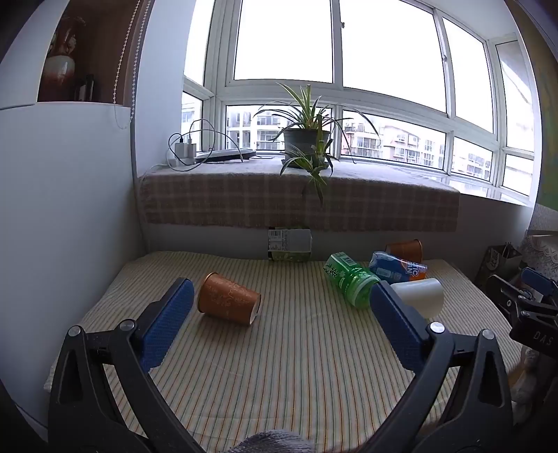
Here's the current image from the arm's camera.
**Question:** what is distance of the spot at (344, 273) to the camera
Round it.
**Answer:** 37 centimetres.

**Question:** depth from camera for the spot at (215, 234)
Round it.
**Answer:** 53 centimetres.

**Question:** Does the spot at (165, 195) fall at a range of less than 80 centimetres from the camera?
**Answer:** Yes.

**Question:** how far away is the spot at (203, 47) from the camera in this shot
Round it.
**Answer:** 87 centimetres.

